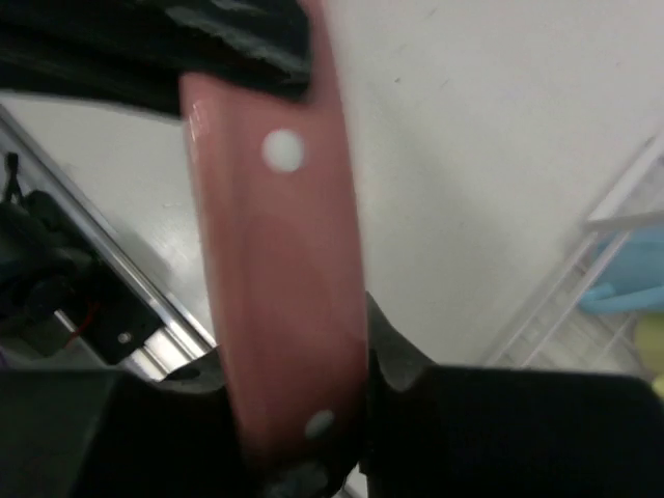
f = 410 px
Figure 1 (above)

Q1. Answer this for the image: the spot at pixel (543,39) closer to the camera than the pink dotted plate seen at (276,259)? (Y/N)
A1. N

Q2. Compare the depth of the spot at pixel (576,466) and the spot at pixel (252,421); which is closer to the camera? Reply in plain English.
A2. Of the spot at pixel (252,421) and the spot at pixel (576,466), the one nearer the lens is the spot at pixel (576,466).

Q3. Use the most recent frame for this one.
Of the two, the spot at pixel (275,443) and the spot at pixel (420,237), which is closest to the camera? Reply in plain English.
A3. Depth-wise, of the spot at pixel (275,443) and the spot at pixel (420,237), the nearer is the spot at pixel (275,443).

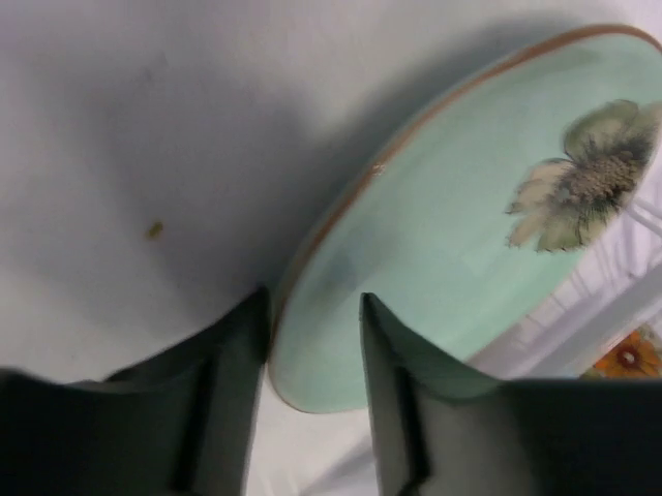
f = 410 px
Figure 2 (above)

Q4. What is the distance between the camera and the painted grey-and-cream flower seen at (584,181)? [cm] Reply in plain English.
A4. The distance between the lens and the painted grey-and-cream flower seen at (584,181) is 17.3 centimetres.

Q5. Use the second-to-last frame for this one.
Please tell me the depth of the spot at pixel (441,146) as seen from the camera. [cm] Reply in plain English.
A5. The spot at pixel (441,146) lies at roughly 45.3 centimetres from the camera.

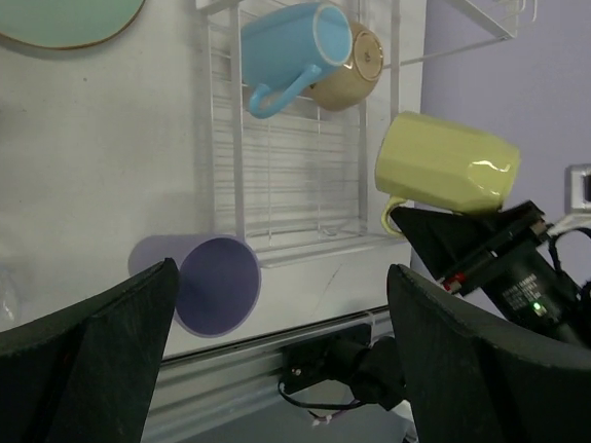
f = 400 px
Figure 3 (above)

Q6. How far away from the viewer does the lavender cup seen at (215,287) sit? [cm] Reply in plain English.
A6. The lavender cup seen at (215,287) appears at a camera distance of 39.1 centimetres.

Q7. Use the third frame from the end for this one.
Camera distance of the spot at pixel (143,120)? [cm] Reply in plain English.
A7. The distance between the lens and the spot at pixel (143,120) is 45.1 centimetres.

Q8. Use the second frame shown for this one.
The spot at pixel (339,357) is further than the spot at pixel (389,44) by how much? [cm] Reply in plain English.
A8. Behind the spot at pixel (389,44), at a greater camera distance, sits the spot at pixel (339,357), by 8.5 centimetres.

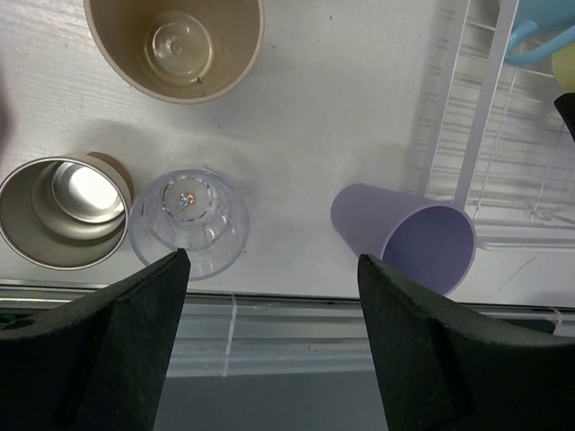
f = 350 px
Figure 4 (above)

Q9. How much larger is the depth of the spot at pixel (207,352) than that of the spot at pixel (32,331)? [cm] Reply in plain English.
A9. The camera's distance to the spot at pixel (207,352) is greater than its distance to the spot at pixel (32,331) by 31.5 centimetres.

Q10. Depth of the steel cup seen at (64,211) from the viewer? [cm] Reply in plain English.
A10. The distance from the camera to the steel cup seen at (64,211) is 30.1 centimetres.

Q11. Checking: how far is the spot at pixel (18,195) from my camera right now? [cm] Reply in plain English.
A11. The camera sees the spot at pixel (18,195) at a depth of 23.0 centimetres.

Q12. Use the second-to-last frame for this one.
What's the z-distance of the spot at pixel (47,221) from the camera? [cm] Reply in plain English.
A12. Along the camera's viewing axis, the spot at pixel (47,221) is 35.8 centimetres out.

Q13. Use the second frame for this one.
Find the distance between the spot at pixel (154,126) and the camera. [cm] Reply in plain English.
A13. From where the picture was taken, the spot at pixel (154,126) is about 8.8 centimetres away.

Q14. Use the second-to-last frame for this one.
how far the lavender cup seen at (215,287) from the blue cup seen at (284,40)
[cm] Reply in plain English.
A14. A string stretched from the lavender cup seen at (215,287) to the blue cup seen at (284,40) would measure 24.3 centimetres.

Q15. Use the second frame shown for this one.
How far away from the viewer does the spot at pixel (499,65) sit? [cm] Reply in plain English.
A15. The z-distance from the camera to the spot at pixel (499,65) is 11.6 centimetres.

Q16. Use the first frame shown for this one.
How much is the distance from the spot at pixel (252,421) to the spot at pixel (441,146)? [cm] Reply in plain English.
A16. Between the spot at pixel (252,421) and the spot at pixel (441,146), the distance is 42.5 centimetres.

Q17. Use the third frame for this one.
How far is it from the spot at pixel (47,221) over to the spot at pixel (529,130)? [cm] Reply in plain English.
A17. In the real scene, the spot at pixel (47,221) and the spot at pixel (529,130) are separated by 72.9 centimetres, point to point.

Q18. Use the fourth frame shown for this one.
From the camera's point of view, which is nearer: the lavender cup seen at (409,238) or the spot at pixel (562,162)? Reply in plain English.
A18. Checking the lavender cup seen at (409,238) against the spot at pixel (562,162), the one with less depth is the lavender cup seen at (409,238).

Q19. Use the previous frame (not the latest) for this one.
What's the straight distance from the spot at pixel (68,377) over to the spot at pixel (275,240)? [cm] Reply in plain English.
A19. The spot at pixel (275,240) lies at a distance from the spot at pixel (68,377) of about 46.6 centimetres.

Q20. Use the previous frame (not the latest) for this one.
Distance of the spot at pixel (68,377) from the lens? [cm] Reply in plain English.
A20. The distance between the lens and the spot at pixel (68,377) is 8.0 centimetres.

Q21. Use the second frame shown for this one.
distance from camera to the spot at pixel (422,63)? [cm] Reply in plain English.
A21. Measured from the camera, the spot at pixel (422,63) is 11.2 centimetres away.

